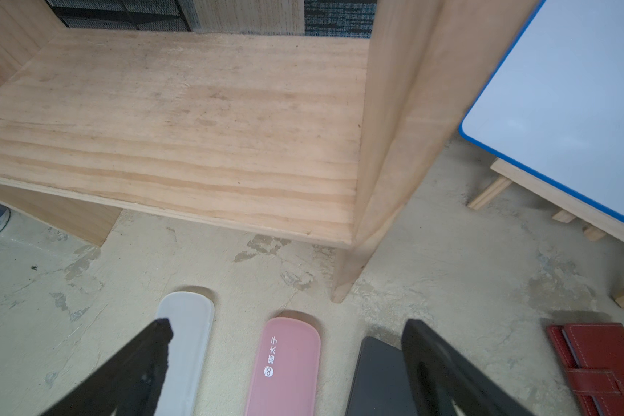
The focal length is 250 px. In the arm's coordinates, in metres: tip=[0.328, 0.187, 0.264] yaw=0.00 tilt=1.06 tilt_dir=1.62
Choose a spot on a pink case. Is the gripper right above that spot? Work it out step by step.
Pink case: pixel (287, 359)
Spot straight below the gripper: (303, 361)
Error right in the image ~ -0.020 m
Error up in the image ~ 0.002 m
Image right, in the arm's axes = (cos(yaw), sin(yaw)) = (cos(0.00), sin(0.00)) = (1.000, 0.000)
Image up, in the arm's axes = (-sin(yaw), cos(yaw)) = (0.000, 1.000)
Move = error right * image right + error up * image up = -0.020 * (1.000, 0.000) + 0.002 * (0.000, 1.000) = (-0.020, 0.002) m
Goal = tip + move = (0.328, 0.187) + (-0.020, 0.002) = (0.308, 0.189) m
Length of the move = sqrt((-0.020)**2 + 0.002**2) = 0.02010 m
Lined up (within 0.02 m)? 0.02010 >= 0.02, so no
